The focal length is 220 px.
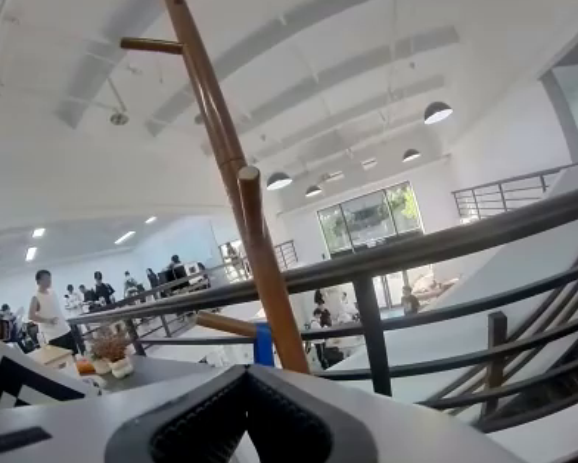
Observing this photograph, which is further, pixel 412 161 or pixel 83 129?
pixel 412 161

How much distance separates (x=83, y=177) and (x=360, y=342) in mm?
6430

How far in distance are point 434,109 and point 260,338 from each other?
4370 millimetres

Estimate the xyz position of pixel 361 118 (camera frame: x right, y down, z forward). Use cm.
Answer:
(178.7, -269.6, 513.6)

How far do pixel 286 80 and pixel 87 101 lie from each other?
3115 mm

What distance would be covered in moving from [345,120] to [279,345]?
558.5 cm

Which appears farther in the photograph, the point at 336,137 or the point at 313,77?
the point at 336,137

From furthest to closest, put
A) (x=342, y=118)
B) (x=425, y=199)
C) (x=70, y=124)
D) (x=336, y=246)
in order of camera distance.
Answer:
(x=336, y=246) > (x=425, y=199) > (x=342, y=118) > (x=70, y=124)

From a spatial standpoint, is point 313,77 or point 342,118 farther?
point 342,118

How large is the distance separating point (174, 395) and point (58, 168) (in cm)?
413.0

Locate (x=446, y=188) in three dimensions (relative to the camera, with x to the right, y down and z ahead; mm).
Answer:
(4165, -1211, 5481)

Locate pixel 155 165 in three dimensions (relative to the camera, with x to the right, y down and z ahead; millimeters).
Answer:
(-2504, -1335, 3752)

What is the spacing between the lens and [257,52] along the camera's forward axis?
9.081 ft

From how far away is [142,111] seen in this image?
274.2 centimetres

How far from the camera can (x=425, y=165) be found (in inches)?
221.21

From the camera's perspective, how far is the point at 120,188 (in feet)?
10.39

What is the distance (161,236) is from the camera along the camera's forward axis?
4539mm

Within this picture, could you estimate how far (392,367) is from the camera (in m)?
0.62

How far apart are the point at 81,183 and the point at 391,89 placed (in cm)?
607.1

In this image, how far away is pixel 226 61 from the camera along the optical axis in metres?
2.76

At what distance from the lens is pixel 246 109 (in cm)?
404.7

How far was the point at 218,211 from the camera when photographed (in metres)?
5.11

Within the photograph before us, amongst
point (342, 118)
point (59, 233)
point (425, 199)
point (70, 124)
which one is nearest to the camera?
point (70, 124)
